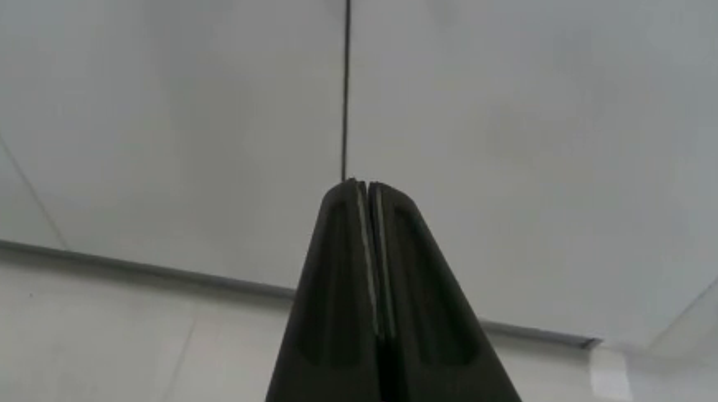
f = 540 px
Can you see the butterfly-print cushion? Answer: nope
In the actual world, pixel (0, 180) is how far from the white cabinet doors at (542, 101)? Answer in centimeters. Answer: I'd say 62.4 cm.
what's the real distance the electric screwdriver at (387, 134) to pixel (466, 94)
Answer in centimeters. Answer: I can't see the electric screwdriver here.
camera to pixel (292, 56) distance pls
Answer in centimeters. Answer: The depth is 45.2 cm.
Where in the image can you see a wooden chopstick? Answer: The camera can't see the wooden chopstick from here.
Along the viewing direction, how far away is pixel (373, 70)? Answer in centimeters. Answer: I'd estimate 45.1 cm.
